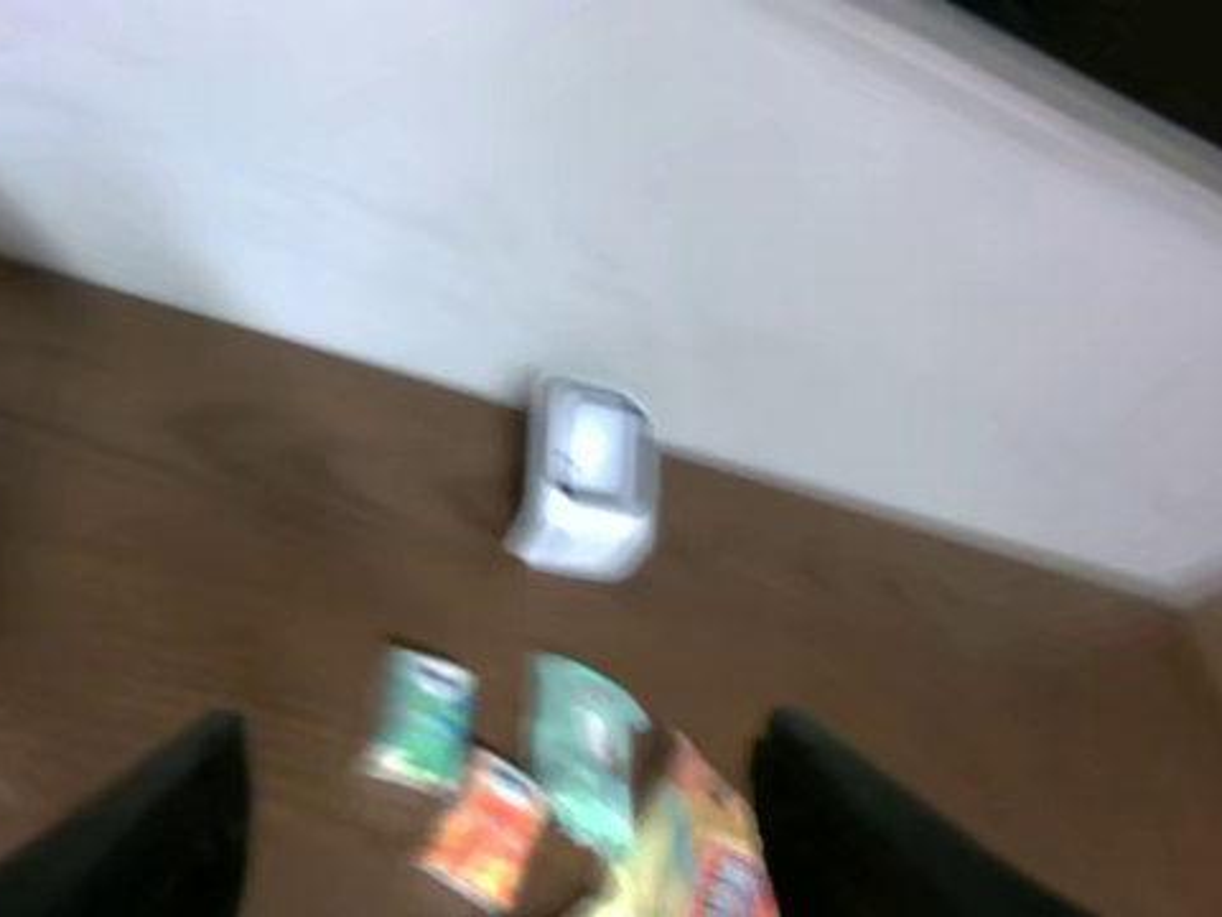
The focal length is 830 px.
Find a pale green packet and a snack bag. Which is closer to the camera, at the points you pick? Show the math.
Pale green packet: at (586, 717), depth ≈ 54.7 cm
Snack bag: at (492, 826), depth ≈ 47.3 cm
Depths: 47.3 < 54.7
Answer: snack bag
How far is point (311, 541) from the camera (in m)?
0.559
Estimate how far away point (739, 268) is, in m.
0.576
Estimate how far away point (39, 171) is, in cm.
52.5
